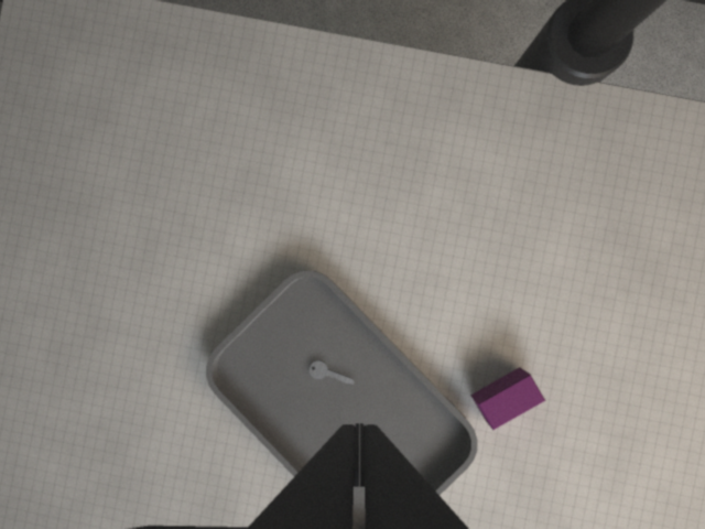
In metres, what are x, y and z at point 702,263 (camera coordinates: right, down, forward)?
(0.376, -0.001, 0.423)

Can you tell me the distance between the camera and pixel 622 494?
424 mm

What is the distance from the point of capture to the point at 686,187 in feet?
1.39

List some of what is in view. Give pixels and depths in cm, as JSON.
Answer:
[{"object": "tray", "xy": [314, 408], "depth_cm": 43.0}, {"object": "block", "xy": [508, 398], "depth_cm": 39.9}, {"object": "key", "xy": [324, 371], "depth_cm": 42.7}]

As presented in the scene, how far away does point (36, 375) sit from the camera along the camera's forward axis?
44.2 centimetres

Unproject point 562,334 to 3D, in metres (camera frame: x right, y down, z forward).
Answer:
(0.228, 0.075, 0.427)

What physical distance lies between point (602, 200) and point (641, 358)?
17.6 centimetres

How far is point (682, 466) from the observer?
422 mm

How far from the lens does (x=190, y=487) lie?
437mm

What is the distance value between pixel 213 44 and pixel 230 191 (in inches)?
6.47

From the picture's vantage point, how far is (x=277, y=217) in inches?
17.16

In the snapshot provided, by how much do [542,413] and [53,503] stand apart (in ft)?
1.80

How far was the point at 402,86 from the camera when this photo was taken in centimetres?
43.3

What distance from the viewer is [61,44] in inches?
17.47

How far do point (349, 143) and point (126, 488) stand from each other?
1.492ft
